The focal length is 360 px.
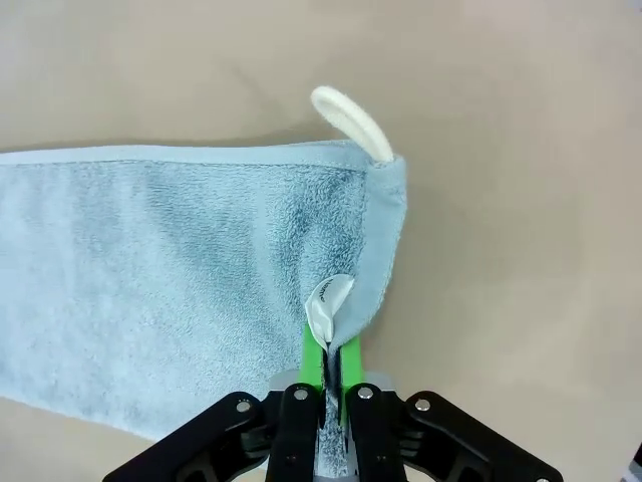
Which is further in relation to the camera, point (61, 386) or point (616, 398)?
point (616, 398)

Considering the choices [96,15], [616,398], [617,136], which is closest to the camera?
[96,15]

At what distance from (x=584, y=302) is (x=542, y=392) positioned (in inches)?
2.81

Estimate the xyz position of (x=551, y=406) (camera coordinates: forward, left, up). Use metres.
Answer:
(0.221, -0.175, -0.120)

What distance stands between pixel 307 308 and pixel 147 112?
0.127 meters

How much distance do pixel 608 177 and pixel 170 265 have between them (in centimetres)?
27.0

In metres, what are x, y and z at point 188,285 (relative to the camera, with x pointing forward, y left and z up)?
(0.165, 0.064, -0.018)

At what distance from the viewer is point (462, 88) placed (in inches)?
6.64

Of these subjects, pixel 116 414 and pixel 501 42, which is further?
pixel 116 414

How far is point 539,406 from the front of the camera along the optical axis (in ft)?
0.718

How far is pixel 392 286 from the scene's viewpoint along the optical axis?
0.190 meters

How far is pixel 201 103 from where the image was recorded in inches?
6.42

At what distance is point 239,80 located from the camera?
16.2 cm

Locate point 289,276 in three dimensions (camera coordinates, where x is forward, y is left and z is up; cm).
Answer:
(15.8, 1.4, -1.2)

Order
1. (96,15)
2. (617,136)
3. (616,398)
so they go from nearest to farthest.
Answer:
(96,15)
(617,136)
(616,398)

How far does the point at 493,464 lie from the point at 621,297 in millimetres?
227

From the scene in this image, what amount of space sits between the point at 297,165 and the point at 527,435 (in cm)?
25.9

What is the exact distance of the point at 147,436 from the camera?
19.3 centimetres

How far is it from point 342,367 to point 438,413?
3.7 cm

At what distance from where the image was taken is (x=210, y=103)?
0.536ft

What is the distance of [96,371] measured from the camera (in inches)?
7.23

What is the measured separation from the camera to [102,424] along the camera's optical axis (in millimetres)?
200
